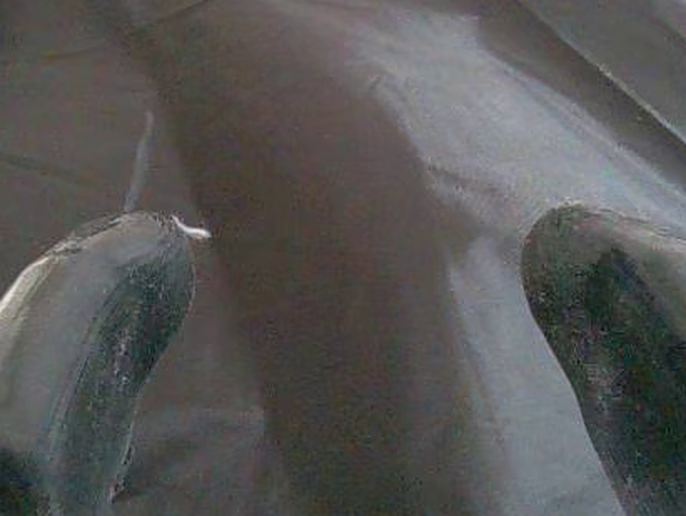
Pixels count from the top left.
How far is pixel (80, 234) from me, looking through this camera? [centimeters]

8.0cm

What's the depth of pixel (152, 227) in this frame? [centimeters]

8.6cm

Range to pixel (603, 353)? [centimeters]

8.4cm

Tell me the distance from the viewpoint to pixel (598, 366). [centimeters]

8.6cm

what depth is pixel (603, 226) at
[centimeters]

8.6cm

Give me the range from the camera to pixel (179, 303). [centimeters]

9.2cm

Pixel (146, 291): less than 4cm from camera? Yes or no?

No

